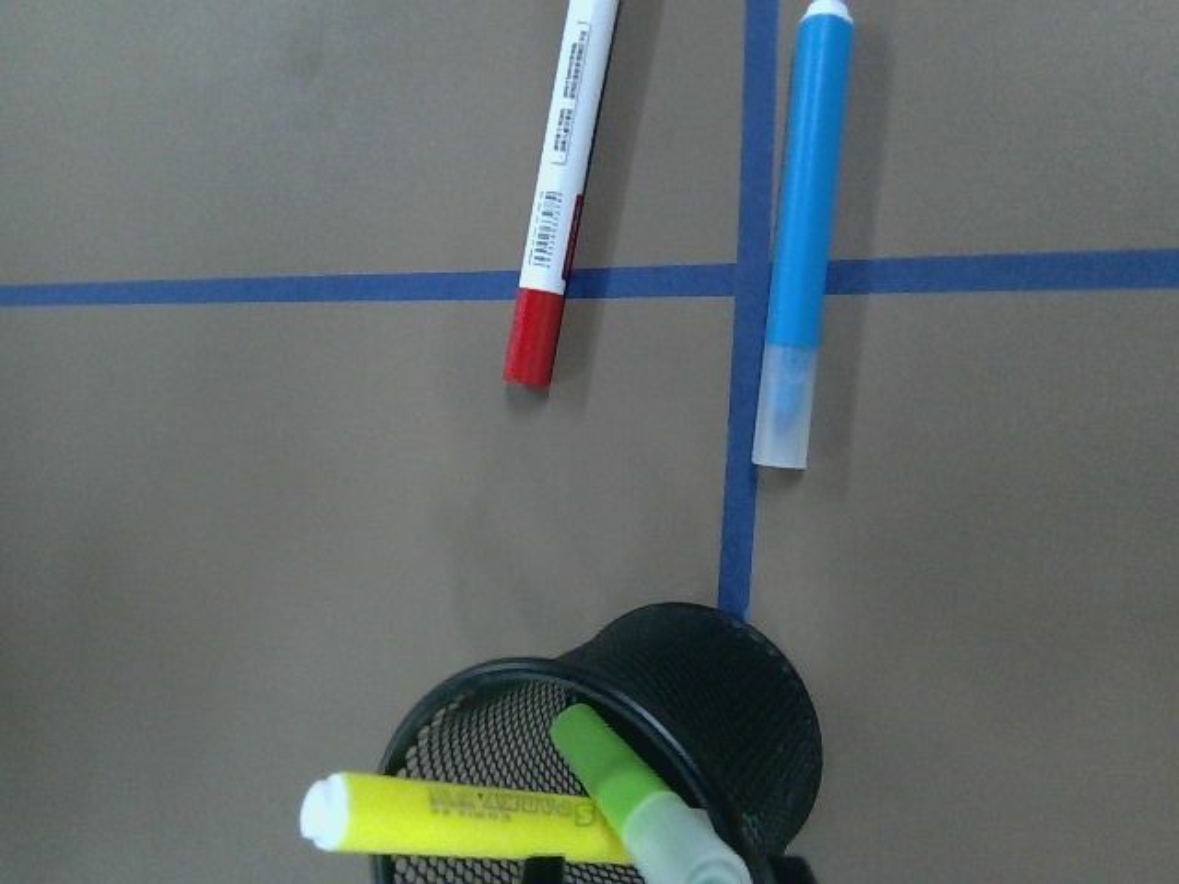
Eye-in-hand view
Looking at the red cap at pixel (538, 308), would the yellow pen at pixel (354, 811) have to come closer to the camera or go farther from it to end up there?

farther

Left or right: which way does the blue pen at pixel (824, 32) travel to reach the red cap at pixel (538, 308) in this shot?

left

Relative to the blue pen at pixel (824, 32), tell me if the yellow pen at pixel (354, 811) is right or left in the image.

left

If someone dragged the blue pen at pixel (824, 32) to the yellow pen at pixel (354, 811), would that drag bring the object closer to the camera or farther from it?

closer

